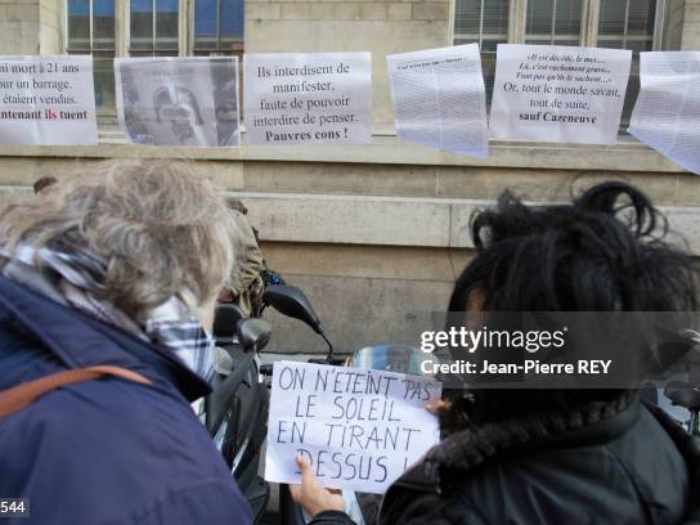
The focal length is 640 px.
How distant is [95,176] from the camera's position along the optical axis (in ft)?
3.70

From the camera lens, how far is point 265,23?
640 cm

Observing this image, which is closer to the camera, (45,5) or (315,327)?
(315,327)

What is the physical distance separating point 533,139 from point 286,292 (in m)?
1.54

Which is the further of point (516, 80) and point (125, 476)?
point (516, 80)

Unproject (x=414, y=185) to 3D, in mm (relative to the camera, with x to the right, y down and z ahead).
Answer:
(637, -752, 6334)

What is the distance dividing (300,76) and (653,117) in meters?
1.76

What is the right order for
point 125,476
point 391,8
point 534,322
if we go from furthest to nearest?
1. point 391,8
2. point 534,322
3. point 125,476

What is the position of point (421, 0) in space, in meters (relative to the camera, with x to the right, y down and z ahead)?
(0.69, -2.53, 6.22)

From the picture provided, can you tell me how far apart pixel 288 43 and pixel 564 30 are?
2.87m

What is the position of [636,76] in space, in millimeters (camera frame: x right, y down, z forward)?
(2791, -1814, 6339)

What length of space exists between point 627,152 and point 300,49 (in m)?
3.31

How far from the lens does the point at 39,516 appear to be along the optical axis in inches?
31.6

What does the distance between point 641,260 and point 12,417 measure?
0.95 meters

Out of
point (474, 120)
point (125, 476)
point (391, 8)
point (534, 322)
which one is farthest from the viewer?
point (391, 8)

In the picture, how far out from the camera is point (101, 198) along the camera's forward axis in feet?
3.48

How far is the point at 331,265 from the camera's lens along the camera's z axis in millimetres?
6462

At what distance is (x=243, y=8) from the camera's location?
22.3 ft

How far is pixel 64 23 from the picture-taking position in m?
7.02

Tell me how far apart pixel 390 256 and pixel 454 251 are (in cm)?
64

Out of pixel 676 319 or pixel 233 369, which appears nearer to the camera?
pixel 676 319

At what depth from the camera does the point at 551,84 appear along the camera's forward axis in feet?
10.3

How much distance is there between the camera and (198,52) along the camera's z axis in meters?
6.98
